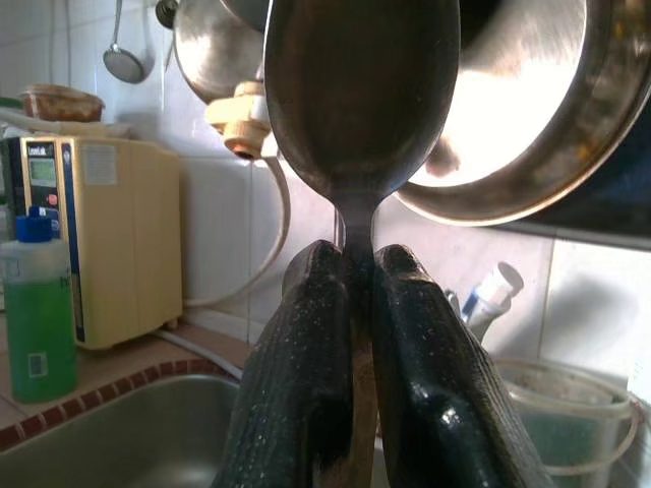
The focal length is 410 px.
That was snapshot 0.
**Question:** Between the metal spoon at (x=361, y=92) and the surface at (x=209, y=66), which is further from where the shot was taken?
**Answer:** surface at (x=209, y=66)

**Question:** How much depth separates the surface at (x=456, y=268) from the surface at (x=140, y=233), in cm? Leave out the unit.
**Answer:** 11.4

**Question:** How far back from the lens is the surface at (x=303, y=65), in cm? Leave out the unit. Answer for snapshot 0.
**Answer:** 10.8

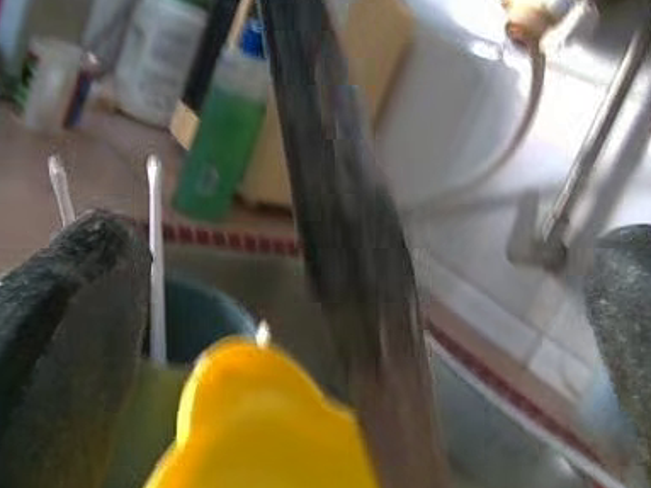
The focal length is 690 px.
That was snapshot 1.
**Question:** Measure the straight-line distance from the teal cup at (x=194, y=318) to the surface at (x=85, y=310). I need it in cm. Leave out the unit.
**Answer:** 25.7

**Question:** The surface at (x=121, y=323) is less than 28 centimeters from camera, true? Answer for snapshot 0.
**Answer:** no

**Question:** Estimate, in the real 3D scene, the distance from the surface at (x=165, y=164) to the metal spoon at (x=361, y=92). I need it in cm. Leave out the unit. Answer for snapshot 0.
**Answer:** 54.4

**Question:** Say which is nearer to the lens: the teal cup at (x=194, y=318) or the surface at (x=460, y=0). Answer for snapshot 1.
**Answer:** teal cup at (x=194, y=318)

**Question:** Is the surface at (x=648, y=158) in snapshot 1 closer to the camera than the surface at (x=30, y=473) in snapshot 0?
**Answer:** no

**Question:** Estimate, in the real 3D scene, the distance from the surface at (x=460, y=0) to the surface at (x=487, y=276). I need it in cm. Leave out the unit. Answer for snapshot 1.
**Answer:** 32.8

